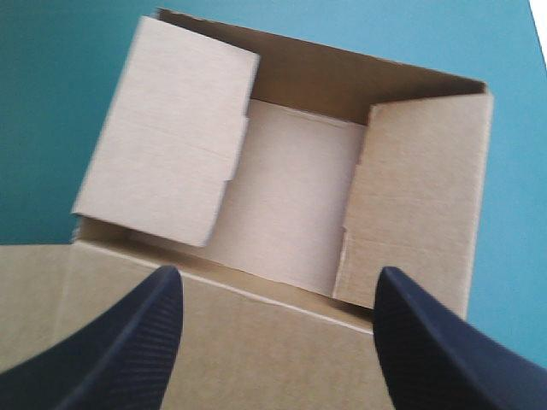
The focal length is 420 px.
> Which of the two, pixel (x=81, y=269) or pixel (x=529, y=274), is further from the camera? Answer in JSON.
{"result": "pixel (x=529, y=274)"}
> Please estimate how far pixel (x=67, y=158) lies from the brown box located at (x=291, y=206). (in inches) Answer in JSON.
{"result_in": 9.3}
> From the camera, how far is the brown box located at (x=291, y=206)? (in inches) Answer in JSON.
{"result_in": 16.3}
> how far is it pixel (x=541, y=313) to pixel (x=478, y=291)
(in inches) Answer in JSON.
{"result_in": 2.3}
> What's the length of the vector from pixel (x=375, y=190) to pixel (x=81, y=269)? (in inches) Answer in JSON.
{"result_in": 9.1}
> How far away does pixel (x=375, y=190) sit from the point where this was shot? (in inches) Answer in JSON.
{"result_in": 14.0}
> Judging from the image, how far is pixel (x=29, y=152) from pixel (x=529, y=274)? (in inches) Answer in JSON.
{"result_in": 19.9}
